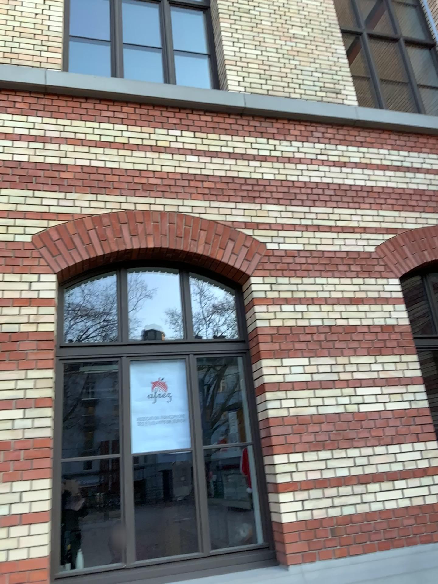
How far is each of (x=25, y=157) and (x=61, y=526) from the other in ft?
9.93

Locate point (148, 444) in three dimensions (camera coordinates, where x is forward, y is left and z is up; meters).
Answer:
(3.99, 0.57, -1.31)

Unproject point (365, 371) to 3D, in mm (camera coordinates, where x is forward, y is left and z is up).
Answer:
(4344, -1318, -771)

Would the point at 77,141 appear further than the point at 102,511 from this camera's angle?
Yes

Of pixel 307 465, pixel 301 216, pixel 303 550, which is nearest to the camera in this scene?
pixel 303 550

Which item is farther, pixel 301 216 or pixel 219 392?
pixel 301 216

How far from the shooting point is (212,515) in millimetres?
3914

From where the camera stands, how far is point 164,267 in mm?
4473

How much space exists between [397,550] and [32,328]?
3.37m

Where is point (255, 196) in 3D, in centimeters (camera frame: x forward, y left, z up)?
(476, -37, 88)

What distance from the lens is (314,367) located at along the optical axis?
426 centimetres

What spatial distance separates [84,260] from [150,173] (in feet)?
3.52

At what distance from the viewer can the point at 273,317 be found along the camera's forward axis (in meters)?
4.33

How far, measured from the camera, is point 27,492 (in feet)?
11.0

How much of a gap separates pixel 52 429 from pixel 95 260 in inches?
55.6

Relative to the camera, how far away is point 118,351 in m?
4.09

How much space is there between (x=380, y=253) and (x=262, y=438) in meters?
2.17

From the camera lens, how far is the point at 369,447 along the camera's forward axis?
4105mm

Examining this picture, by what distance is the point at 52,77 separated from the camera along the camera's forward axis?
462cm

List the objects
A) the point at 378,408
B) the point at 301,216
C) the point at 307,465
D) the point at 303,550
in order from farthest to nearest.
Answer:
the point at 301,216
the point at 378,408
the point at 307,465
the point at 303,550

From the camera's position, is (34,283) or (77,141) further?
(77,141)

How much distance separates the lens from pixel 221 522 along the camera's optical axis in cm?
392

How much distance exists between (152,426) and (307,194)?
106 inches
